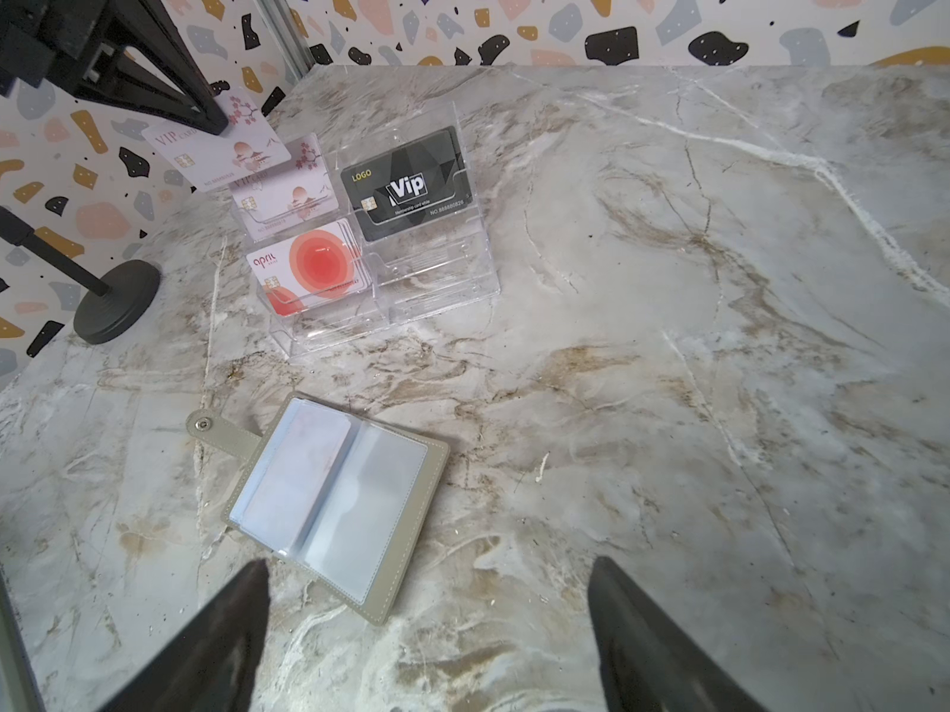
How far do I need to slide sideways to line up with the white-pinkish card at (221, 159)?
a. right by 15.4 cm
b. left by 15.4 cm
b
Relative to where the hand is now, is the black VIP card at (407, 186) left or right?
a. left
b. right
a
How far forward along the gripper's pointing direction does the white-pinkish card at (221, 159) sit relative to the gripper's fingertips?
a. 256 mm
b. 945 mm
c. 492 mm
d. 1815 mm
a
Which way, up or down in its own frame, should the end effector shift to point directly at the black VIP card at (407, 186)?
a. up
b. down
a
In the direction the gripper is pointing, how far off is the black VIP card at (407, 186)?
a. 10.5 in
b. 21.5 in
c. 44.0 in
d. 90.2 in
a
